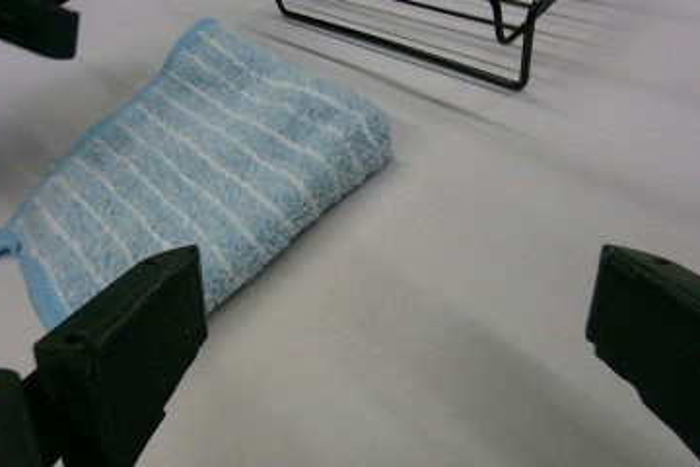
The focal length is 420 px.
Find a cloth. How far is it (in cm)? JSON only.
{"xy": [209, 176], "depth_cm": 18.9}
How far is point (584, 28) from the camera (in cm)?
22.7
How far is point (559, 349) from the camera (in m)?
0.14
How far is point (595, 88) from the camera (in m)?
0.20
